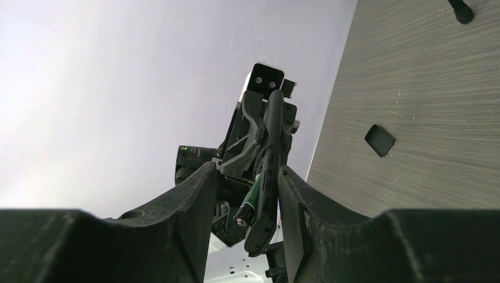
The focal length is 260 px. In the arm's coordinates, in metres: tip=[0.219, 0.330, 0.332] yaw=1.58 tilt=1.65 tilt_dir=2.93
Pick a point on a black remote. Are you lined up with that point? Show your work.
Black remote: at (266, 171)
Where the gripper would land, going straight down: (265, 176)
Error right in the picture ≈ -0.001 m
Error up in the picture ≈ 0.006 m
Picture right, in the arm's axes = (cos(yaw), sin(yaw)) = (cos(1.58), sin(1.58)) = (-0.009, 1.000)
Picture up, in the arm's axes = (-sin(yaw), cos(yaw)) = (-1.000, -0.009)
Move = error right × picture right + error up × picture up = -0.001 × (-0.009, 1.000) + 0.006 × (-1.000, -0.009) = (-0.006, -0.001) m
New position = tip + move = (0.219, 0.330) + (-0.006, -0.001) = (0.213, 0.329) m
Distance to move = √((-0.006)² + (-0.001)²) = 0.006 m
Lined up (within 0.02 m)? 0.006 < 0.02, so yes
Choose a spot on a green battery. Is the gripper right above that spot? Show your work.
Green battery: at (250, 201)
Where the gripper would land, going straight down: (265, 176)
Error right in the picture ≈ -0.010 m
Error up in the picture ≈ -0.014 m
Picture right, in the arm's axes = (cos(yaw), sin(yaw)) = (cos(1.58), sin(1.58)) = (-0.009, 1.000)
Picture up, in the arm's axes = (-sin(yaw), cos(yaw)) = (-1.000, -0.009)
Move = error right × picture right + error up × picture up = -0.010 × (-0.009, 1.000) + (-0.014) × (-1.000, -0.009) = (0.014, -0.010) m
New position = tip + move = (0.219, 0.330) + (0.014, -0.010) = (0.233, 0.320) m
Distance to move = √(0.014² + (-0.010)²) = 0.017 m
Lined up (within 0.02 m)? 0.017 < 0.02, so yes
